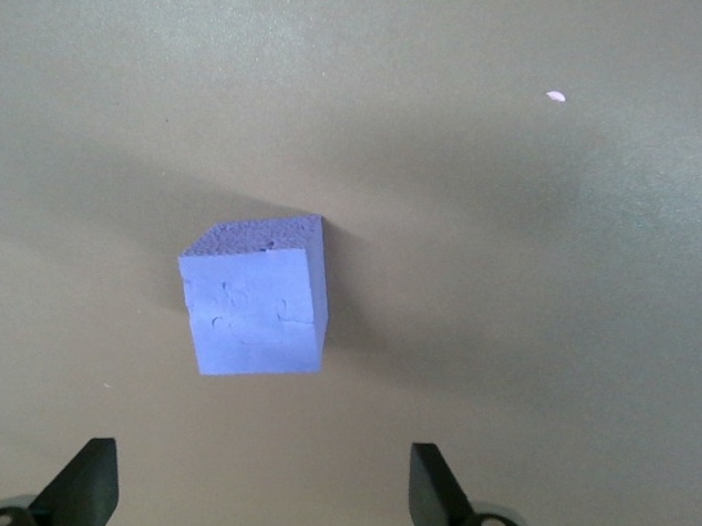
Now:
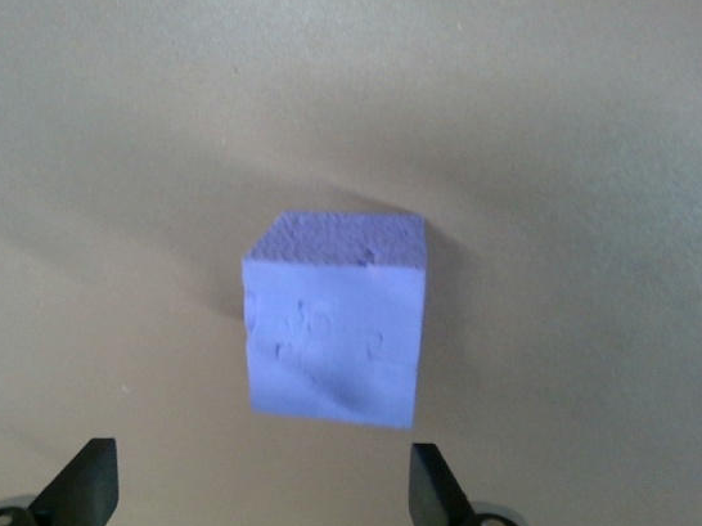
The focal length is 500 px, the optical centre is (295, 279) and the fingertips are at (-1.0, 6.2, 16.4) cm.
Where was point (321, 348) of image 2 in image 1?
[243, 317]
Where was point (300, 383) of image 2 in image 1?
[232, 346]
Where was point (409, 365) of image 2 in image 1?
[309, 322]
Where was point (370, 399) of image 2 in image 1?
[285, 352]
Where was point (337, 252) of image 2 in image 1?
[247, 245]
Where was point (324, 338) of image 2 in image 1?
[245, 309]
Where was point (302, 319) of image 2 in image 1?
[227, 296]
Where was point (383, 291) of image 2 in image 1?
[280, 268]
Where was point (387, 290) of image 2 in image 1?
[283, 266]
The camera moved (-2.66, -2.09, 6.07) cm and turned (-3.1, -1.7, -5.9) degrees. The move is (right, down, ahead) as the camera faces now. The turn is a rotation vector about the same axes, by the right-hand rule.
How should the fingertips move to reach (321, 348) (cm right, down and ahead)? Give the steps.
In image 1: (243, 317)
Lens distortion: small
With the camera's turn undone = (243, 317) rotated by (3.1, 1.7, 5.9) degrees = (256, 285)
Shift in x = 256 - 321 = -65 px
Pixels from centre = 256 - 295 = -39 px
Depth = (focal length × move right - pixels from centre × move ahead) / shift = (500 × (-2.66) - (-39) × 6.07) / (-65) = (-1330 - (-236.73)) / (-65) = -1093.27 / (-65) = 16.8 cm
Right of the camera = (x - centre x) × depth / focal length = (321 - 295) × 16.8 / 500 = 0.9 cm
Down from the camera = (y - centre y) × depth / focal length = (348 - 279) × 16.8 / 500 = 2.3 cm
Offset = (right, down, depth) - fingertips = (0.9, 2.3, 16.8) - (-1.0, 6.2, 16.4) = (1.9, -3.9, 0.4) cm
Is that point where the fingertips would close? no
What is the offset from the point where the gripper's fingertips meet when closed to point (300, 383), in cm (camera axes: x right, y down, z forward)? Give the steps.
In image 1: (232, 346)
Lens distortion: small
With the camera's turn undone = (232, 346) rotated by (3.1, 1.7, 5.9) degrees = (242, 313)
Shift in y = 313 - 383 = -70 px
Pixels from centre = 313 - 279 = 34 px
Depth = (focal length × move down - pixels from centre × move ahead) / shift = (500 × (-2.09) - 34 × 6.07) / (-70) = (-1045 - 206.38) / (-70) = -1251.38 / (-70) = 17.9 cm
Right of the camera = (x - centre x) × depth / focal length = (300 - 295) × 17.9 / 500 = 0.2 cm
Down from the camera = (y - centre y) × depth / focal length = (383 - 279) × 17.9 / 500 = 3.7 cm
Offset = (right, down, depth) - fingertips = (0.2, 3.7, 17.9) - (-1.0, 6.2, 16.4) = (1.2, -2.5, 1.5) cm
Is that point where the fingertips would close? no
